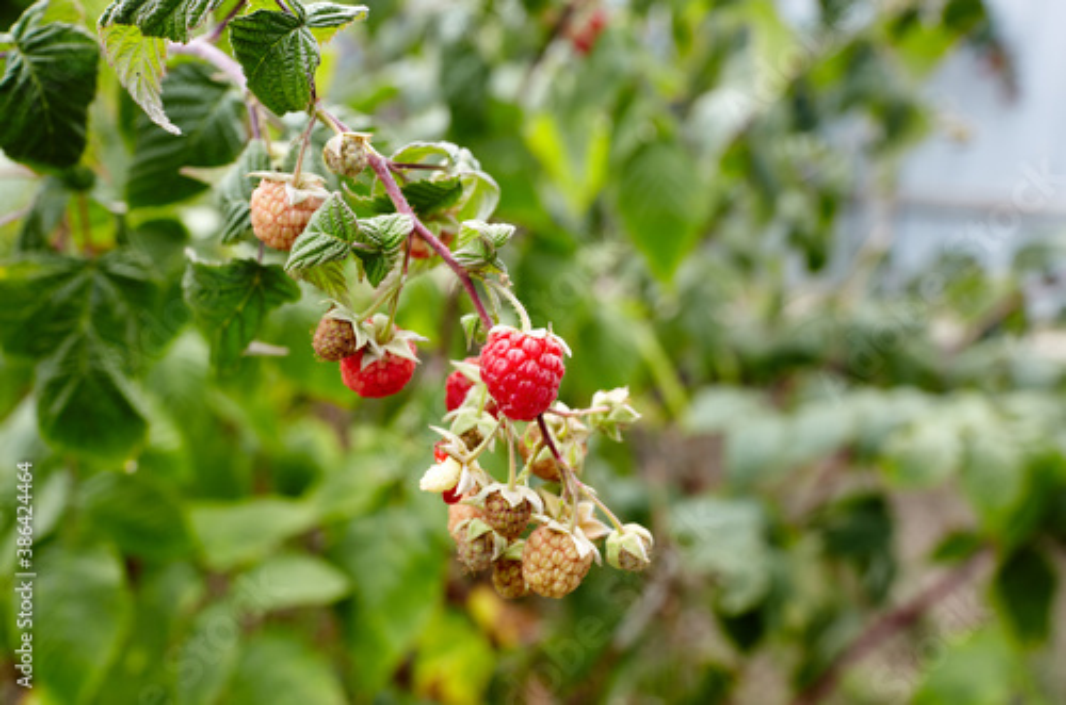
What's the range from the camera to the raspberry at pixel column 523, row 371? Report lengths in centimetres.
23.4
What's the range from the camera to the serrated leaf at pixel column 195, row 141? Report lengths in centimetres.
34.2
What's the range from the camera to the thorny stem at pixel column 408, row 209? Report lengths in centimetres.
24.9
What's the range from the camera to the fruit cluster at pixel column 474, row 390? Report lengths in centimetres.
27.1
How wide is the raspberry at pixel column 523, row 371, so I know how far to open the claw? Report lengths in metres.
0.019
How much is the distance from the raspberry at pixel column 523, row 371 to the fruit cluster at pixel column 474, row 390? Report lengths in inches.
1.5
